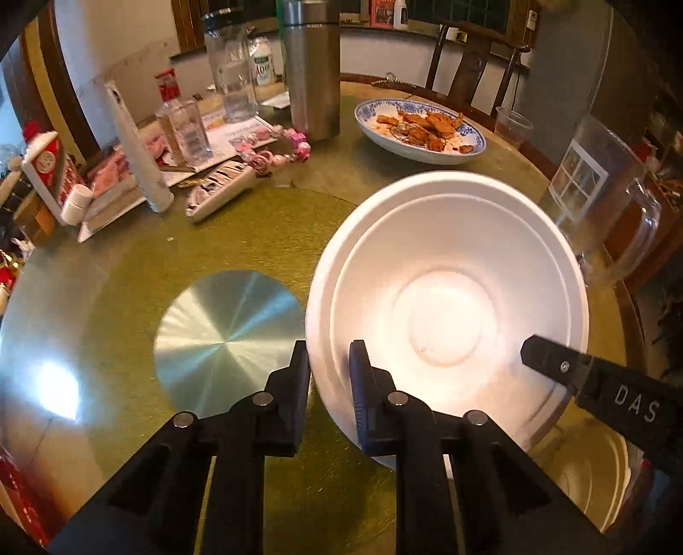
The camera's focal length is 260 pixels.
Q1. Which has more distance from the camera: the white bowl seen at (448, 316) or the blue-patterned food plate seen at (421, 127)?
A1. The blue-patterned food plate

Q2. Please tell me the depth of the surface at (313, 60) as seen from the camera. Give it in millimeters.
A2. 219 millimeters

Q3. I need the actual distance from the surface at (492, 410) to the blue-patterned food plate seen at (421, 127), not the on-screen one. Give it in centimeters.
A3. 34.3 centimeters

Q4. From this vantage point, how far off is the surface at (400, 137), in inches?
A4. 11.6 inches

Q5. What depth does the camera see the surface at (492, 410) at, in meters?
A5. 0.118 meters

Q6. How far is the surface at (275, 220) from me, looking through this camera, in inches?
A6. 9.1 inches

